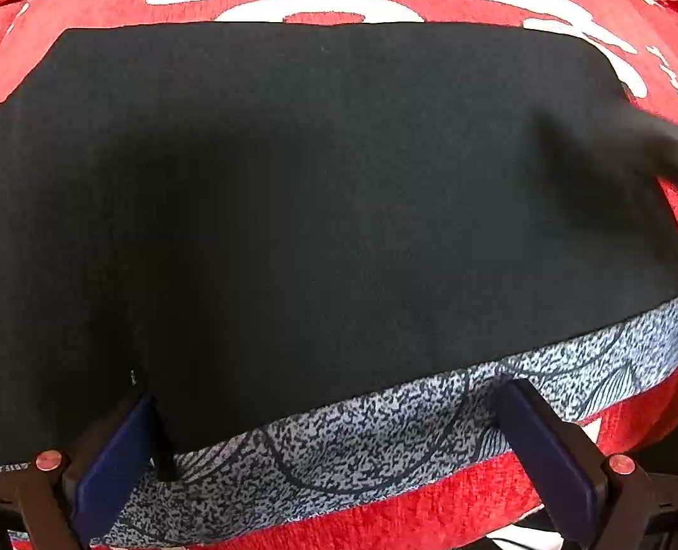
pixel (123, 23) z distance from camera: 6.7 in
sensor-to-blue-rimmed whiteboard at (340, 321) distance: no blue-rimmed whiteboard in view
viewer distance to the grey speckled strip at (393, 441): 4.2 in
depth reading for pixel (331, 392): 4.0 in
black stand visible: 0
